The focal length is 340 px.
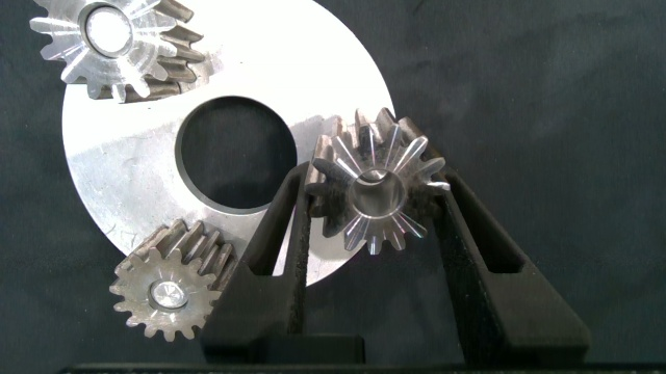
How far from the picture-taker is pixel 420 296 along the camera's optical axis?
0.177m

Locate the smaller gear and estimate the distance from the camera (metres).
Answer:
(377, 194), 0.104 metres

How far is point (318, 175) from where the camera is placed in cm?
10.5

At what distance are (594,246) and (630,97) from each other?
7.4cm

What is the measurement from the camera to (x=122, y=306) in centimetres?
12.5

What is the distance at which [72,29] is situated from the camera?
9.3 centimetres

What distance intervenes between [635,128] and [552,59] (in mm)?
54

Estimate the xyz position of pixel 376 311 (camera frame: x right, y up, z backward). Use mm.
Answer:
(20, -65, -178)

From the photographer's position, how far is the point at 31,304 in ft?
0.535

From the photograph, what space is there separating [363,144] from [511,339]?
0.062 metres

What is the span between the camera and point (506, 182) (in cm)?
15.7

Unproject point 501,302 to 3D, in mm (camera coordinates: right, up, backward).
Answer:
(34, -24, -69)

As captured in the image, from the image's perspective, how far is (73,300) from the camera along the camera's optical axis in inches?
6.46

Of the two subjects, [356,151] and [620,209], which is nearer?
[356,151]

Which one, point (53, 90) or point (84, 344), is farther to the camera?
point (84, 344)

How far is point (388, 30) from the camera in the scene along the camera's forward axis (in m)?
0.134

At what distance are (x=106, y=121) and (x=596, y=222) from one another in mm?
225
